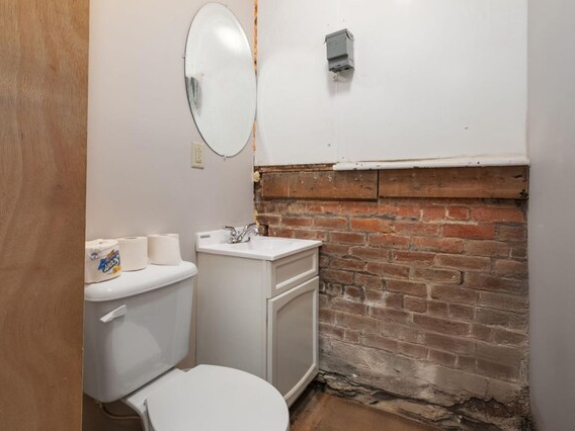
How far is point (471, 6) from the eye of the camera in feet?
4.23

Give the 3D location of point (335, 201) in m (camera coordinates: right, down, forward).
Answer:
(0.27, -0.08, 1.62)

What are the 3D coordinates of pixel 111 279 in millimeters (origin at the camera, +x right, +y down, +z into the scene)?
(-546, 200, 901)

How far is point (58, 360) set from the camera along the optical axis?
49cm

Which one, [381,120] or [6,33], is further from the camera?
[381,120]

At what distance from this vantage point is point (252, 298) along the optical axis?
1.25 m

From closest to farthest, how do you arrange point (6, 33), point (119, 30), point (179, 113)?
point (6, 33), point (119, 30), point (179, 113)

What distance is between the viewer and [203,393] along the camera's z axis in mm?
922

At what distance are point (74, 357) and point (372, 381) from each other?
1.44m

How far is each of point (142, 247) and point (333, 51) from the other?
4.35 ft

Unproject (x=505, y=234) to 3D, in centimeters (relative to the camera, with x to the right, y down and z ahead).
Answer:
(94, 8, 125)

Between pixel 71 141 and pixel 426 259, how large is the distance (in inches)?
56.0

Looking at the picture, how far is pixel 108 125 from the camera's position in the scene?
1070mm

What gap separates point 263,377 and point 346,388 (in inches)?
24.0

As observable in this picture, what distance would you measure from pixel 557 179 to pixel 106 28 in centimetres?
160

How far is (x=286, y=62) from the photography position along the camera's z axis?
5.72 feet

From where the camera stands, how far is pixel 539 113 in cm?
106

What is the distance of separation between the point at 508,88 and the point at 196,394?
1.69m

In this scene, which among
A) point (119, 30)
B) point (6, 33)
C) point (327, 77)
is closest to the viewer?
point (6, 33)

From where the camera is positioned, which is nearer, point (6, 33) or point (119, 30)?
point (6, 33)

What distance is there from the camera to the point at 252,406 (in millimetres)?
863

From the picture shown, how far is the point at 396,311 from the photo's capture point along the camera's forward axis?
4.81 ft
